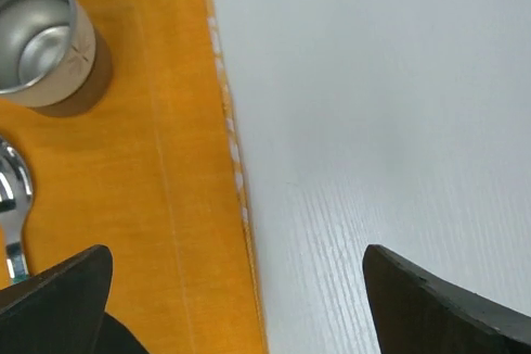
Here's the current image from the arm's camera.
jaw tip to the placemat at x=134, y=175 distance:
6.2in
